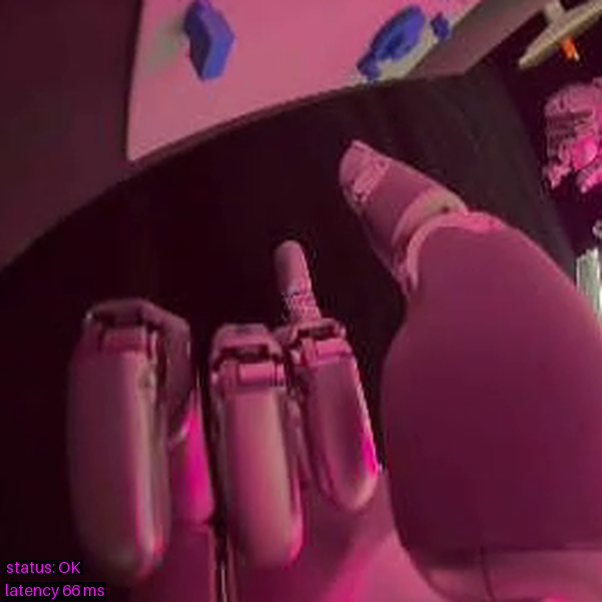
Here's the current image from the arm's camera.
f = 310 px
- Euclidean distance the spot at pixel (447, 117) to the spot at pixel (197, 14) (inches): 52.4
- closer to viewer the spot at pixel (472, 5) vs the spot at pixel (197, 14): spot at pixel (197, 14)
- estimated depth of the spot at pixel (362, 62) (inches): 10.6
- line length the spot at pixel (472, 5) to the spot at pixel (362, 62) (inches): 7.2
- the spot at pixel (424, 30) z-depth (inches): 11.1
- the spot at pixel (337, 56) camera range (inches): 9.5
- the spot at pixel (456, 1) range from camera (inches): 9.7
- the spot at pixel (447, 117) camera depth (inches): 44.5
